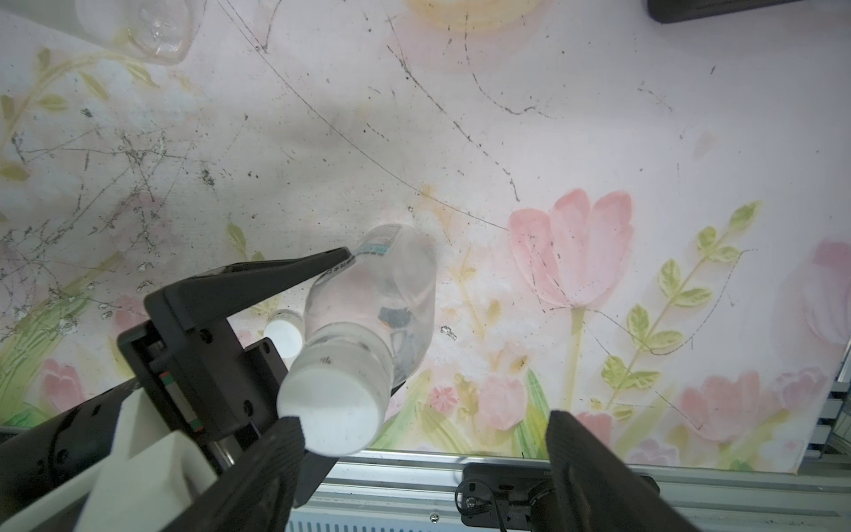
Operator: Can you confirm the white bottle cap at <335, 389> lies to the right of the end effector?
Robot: no
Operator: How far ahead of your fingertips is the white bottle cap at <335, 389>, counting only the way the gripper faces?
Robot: approx. 1.4 cm
